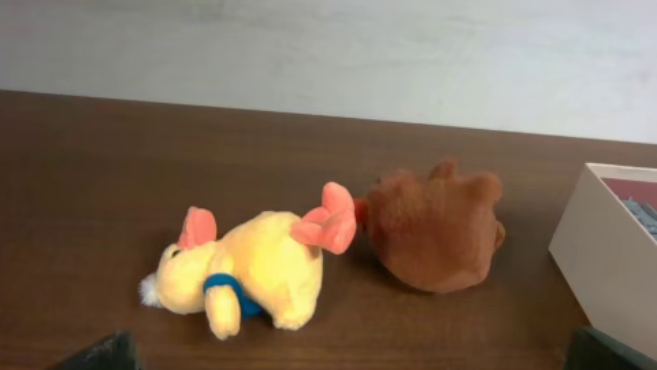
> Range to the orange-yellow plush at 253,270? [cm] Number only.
28.4
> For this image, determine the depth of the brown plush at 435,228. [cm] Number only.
32.0
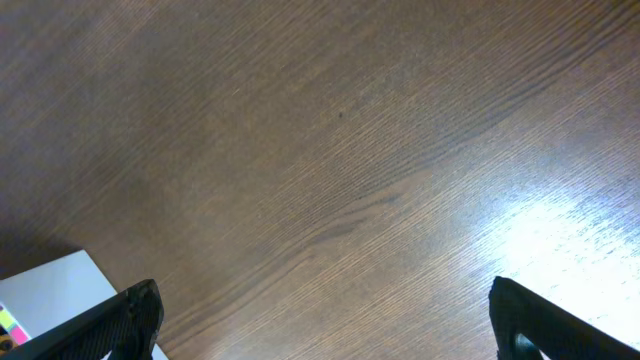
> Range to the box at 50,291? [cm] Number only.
27.7
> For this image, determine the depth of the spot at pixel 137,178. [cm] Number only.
32.3
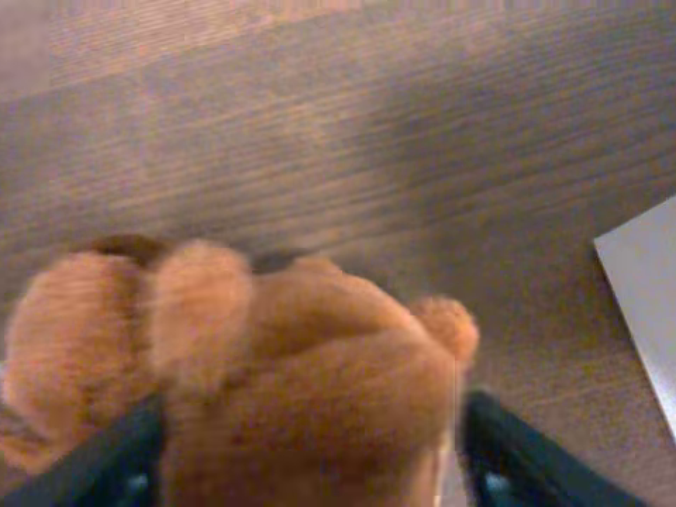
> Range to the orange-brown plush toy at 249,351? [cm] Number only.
7.7
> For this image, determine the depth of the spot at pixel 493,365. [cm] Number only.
15.7
